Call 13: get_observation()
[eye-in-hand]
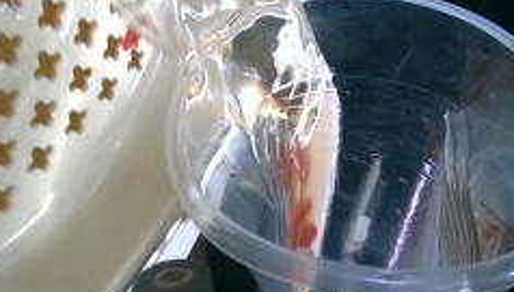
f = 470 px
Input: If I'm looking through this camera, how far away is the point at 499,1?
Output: 139.6 centimeters.
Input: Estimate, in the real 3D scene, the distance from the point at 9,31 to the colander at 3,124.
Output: 1.9 centimeters.
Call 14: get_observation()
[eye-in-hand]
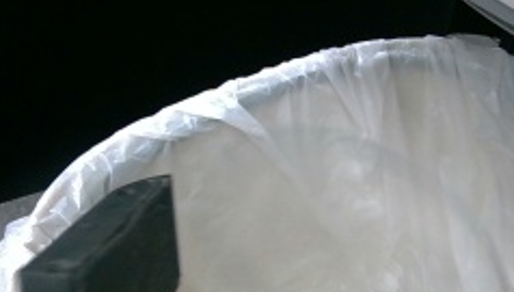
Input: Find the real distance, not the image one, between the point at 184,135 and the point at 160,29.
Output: 76.1 centimeters.
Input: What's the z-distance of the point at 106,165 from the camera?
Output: 17.3 centimeters.
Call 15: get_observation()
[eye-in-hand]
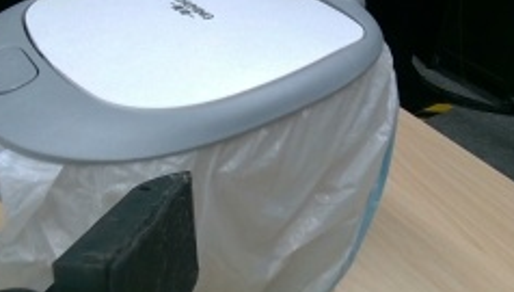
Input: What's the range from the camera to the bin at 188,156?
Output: 19.5 centimeters.
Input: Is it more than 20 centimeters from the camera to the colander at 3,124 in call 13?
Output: Nope.
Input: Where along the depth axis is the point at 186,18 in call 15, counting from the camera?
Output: 26.0 centimeters.
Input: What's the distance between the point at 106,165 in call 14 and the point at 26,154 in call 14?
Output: 109.6 centimeters.
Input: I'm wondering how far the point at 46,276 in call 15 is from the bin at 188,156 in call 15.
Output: 7.9 centimeters.
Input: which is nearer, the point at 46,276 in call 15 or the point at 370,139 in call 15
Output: The point at 46,276 in call 15.
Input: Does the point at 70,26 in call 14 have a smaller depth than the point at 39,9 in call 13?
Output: Nope.
